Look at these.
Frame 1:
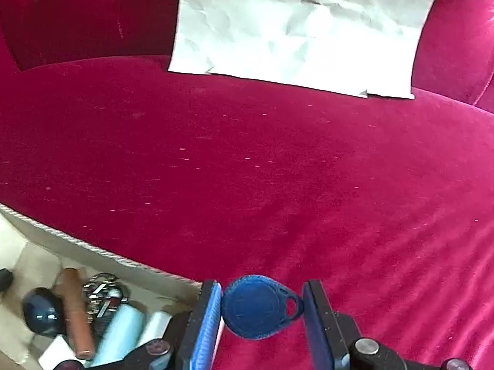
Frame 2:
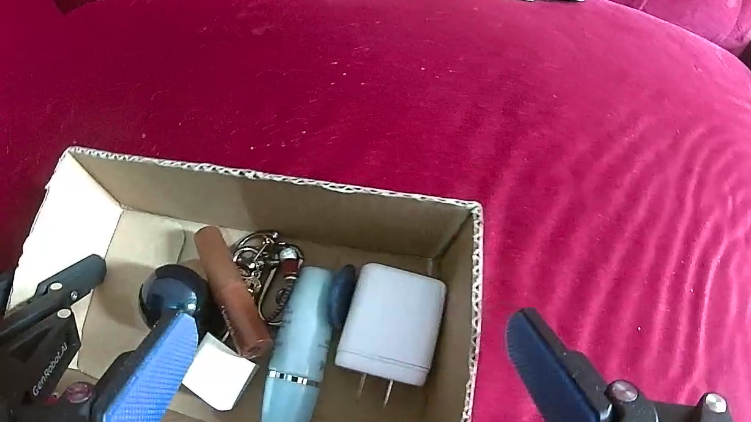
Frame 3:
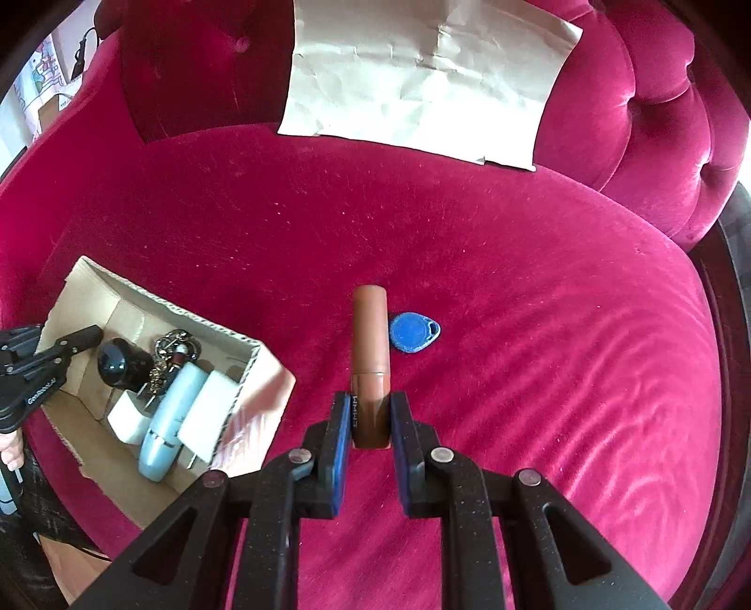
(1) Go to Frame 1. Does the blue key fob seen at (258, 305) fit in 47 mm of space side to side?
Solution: yes
